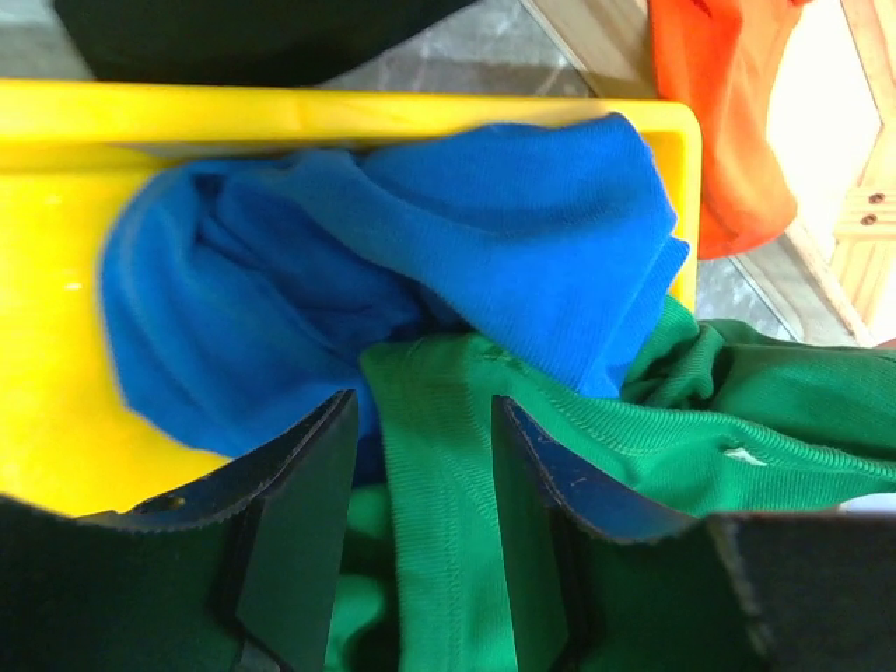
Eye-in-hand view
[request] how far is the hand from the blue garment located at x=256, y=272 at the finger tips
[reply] 0.067 meters
